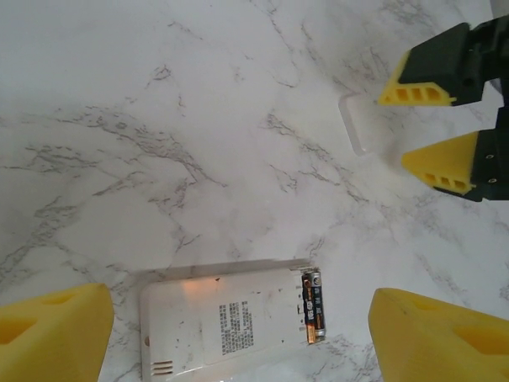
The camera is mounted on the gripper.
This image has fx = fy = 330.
Would a coin placed midway between the batteries located at (313, 308) and the remote control located at (223, 324) be on the right of the remote control located at (223, 324) in the photo?
1. no
2. yes
2

From the wrist camera's view, if the gripper slides left, is it moving toward or away from the batteries located at (313, 308)?
1. away from
2. toward
1

